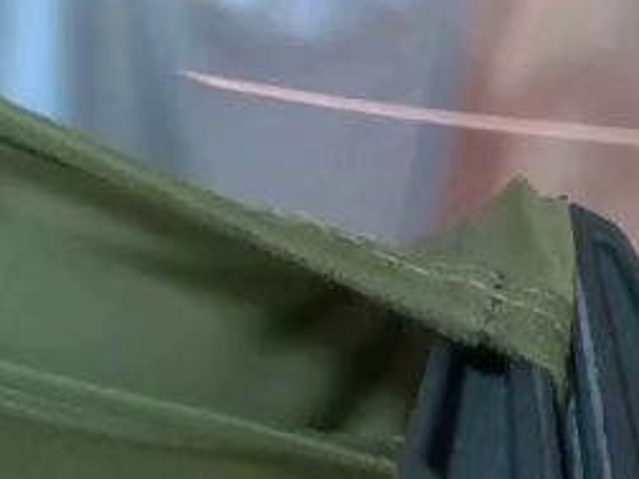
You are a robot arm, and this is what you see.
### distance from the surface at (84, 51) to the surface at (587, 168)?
around 40.1 centimetres

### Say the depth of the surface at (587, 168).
around 66.9 centimetres

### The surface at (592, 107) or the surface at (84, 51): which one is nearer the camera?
the surface at (84, 51)

